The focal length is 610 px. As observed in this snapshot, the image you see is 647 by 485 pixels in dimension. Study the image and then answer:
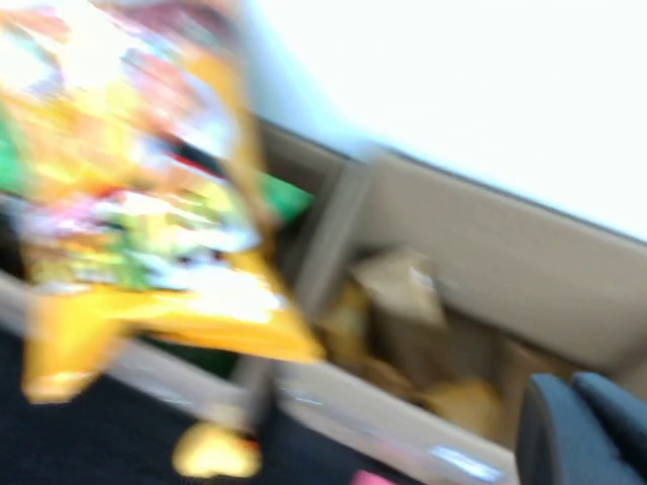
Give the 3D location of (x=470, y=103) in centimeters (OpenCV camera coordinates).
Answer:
(10.6, -10.9, 43.9)

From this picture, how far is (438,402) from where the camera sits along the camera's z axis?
1.786ft

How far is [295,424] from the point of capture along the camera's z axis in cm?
56.0

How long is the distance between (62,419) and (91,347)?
0.204 meters

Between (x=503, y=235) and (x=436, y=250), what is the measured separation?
7.5 cm

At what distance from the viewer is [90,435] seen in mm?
546

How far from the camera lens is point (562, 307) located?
0.553 meters

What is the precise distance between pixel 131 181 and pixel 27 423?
0.292 m

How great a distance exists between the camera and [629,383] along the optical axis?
0.548 m

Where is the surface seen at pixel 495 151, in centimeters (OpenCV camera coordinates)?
(13.2, -7.9, 46.6)

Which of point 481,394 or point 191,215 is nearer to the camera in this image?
point 191,215

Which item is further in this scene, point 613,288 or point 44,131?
point 613,288

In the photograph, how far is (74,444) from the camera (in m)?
0.541

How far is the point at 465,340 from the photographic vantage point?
61.6cm

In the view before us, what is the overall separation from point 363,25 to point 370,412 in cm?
26.8

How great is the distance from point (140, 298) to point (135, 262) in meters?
0.023

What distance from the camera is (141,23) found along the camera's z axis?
39.2 centimetres

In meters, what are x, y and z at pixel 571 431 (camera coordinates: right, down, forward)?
(0.038, 0.027, 0.094)

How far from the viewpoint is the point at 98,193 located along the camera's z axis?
379 millimetres

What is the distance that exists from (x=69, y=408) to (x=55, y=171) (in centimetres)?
26.9
